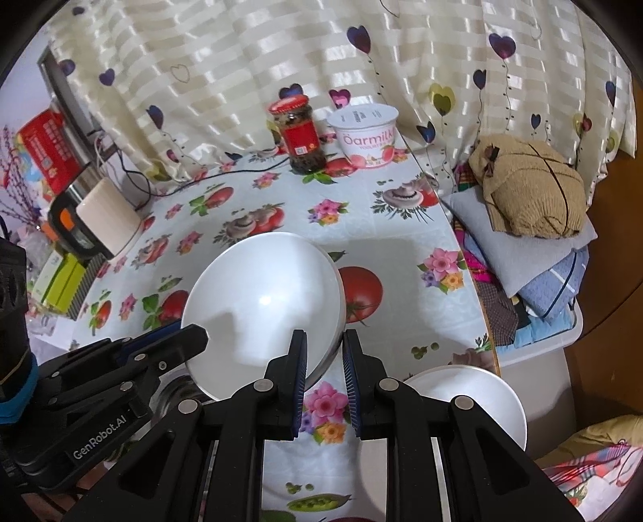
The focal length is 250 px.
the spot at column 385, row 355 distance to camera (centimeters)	20.5
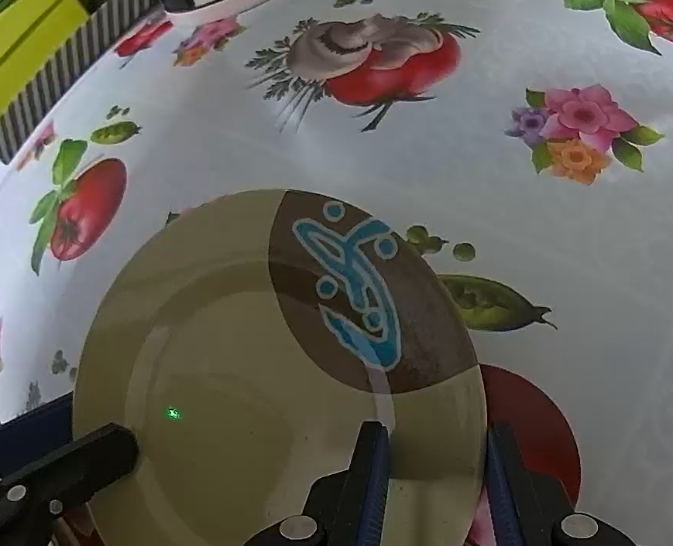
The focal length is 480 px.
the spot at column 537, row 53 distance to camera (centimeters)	18.8
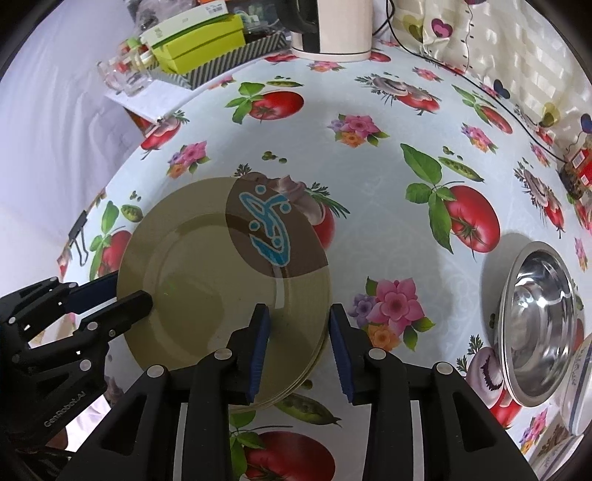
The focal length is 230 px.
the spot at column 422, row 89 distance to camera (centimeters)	22.8
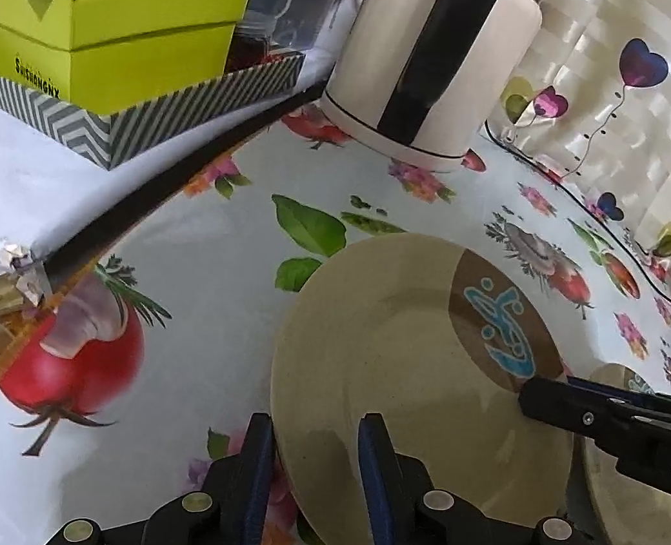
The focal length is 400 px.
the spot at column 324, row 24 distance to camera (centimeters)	45.8
